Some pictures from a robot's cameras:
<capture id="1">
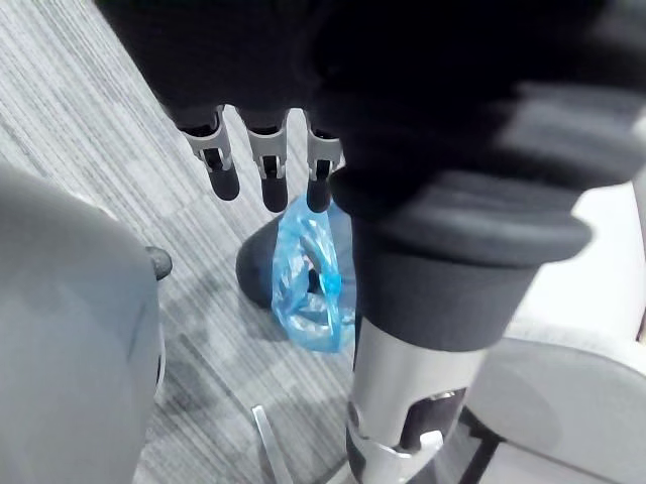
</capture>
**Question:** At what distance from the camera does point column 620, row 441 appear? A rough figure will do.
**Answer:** ~22 inches

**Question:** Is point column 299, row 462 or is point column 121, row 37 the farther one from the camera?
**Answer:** Point column 299, row 462

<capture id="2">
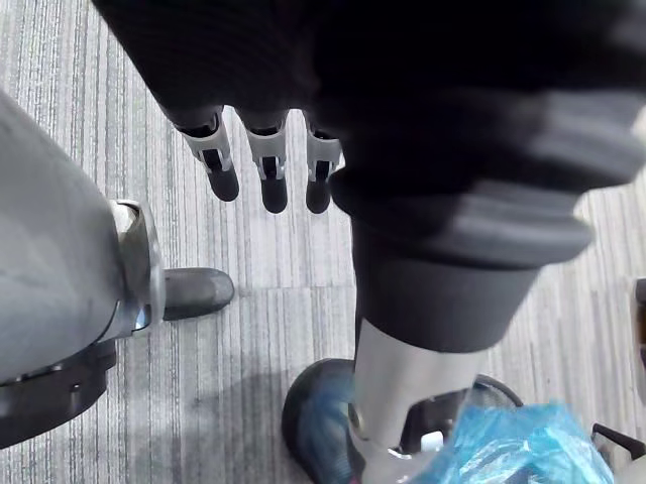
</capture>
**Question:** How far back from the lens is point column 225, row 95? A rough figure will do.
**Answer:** ~3 inches

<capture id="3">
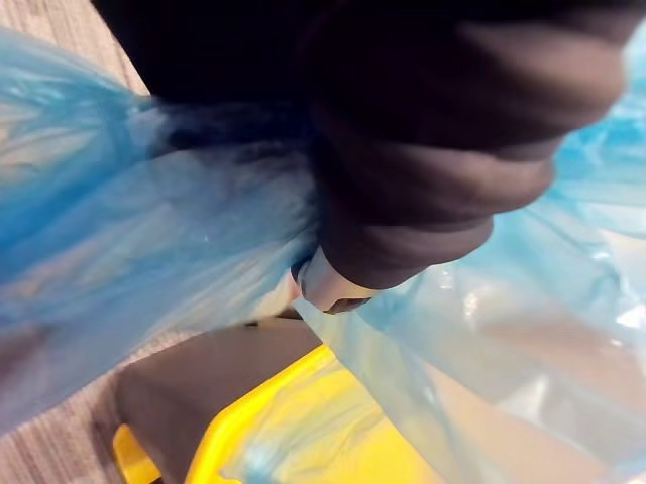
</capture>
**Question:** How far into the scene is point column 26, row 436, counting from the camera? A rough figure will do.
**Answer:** ~17 inches

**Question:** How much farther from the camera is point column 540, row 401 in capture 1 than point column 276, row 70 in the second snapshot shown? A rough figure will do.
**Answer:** 22 inches

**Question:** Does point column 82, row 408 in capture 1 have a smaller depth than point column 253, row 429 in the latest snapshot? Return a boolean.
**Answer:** True

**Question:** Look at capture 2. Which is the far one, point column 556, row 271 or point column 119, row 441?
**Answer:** Point column 556, row 271

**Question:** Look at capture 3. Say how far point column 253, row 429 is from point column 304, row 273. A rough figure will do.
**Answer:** ~8 inches

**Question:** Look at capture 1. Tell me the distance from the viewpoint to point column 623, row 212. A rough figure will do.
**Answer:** ~30 inches

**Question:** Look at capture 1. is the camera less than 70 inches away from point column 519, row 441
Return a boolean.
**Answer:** True

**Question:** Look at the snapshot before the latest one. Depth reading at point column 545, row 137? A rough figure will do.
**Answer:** ~2 inches

